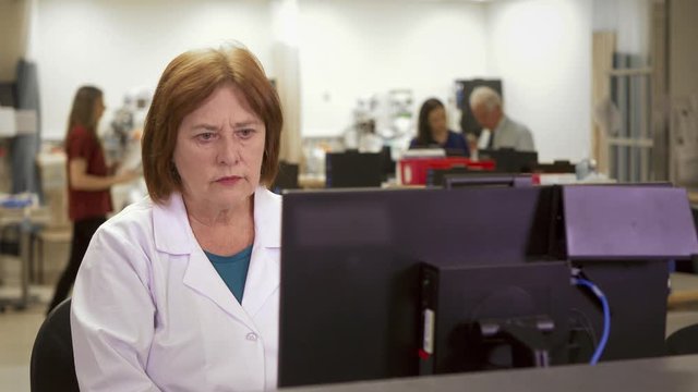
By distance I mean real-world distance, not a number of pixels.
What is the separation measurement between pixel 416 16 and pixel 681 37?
5035 mm

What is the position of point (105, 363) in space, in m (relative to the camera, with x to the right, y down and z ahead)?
(-0.44, 0.30, 1.79)

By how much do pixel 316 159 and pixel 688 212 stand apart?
8866 mm

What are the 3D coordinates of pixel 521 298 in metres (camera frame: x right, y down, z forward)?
(0.25, 0.15, 1.45)

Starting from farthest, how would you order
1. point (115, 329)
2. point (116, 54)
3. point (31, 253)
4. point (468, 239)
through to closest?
point (116, 54), point (31, 253), point (115, 329), point (468, 239)

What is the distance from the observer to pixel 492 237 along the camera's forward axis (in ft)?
4.85

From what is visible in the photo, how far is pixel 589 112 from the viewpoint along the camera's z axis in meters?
9.98

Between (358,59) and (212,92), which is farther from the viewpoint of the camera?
(358,59)

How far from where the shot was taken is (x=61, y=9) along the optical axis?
33.9 ft

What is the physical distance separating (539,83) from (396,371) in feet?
32.4

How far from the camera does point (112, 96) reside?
10.5 metres

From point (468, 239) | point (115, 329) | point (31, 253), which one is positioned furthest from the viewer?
point (31, 253)

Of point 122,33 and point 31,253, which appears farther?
point 122,33

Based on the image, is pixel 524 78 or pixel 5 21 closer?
pixel 5 21

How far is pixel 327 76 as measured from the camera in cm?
1139

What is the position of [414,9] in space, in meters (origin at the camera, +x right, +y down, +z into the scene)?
(0.79, -2.24, 11.82)

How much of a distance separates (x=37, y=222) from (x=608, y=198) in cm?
670

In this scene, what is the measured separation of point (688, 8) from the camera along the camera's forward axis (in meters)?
7.12

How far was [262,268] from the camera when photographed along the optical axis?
1.99 metres

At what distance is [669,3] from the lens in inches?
282

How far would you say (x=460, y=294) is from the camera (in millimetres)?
1417

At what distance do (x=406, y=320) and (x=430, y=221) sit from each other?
148 mm

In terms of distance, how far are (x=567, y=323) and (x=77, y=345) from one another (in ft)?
2.94
